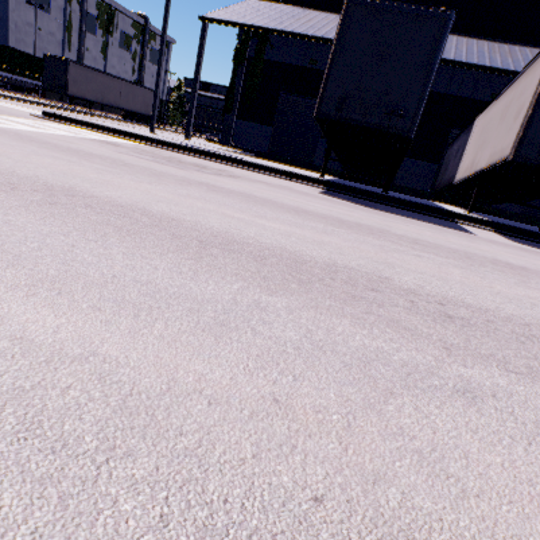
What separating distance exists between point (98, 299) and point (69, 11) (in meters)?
75.1

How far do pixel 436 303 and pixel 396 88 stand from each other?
9.77 metres

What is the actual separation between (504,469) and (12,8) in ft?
225

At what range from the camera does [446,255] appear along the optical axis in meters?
6.21

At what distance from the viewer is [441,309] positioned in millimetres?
3295

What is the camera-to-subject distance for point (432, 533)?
41.6 inches

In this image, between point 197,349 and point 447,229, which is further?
point 447,229

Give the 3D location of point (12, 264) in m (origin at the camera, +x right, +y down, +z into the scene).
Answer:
(-1.30, -0.02, 2.10)

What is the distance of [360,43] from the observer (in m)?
11.9

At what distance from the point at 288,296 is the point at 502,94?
621 inches

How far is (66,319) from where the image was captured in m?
1.68

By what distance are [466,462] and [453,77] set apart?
91.6ft

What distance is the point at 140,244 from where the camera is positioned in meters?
3.03

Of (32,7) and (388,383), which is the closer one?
(388,383)

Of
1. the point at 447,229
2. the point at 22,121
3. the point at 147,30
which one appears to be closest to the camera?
the point at 447,229

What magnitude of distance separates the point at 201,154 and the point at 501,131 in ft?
30.0

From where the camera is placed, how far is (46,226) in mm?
2887

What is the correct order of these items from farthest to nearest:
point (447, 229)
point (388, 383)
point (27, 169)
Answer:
1. point (447, 229)
2. point (27, 169)
3. point (388, 383)

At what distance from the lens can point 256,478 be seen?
108 cm

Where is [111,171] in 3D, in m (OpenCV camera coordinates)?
(-2.35, -1.40, 6.42)

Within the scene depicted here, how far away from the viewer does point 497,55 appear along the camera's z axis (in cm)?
2159

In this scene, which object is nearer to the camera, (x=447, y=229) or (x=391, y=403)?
(x=391, y=403)

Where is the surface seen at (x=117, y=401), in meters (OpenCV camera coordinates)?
(-0.47, 0.41, 1.25)
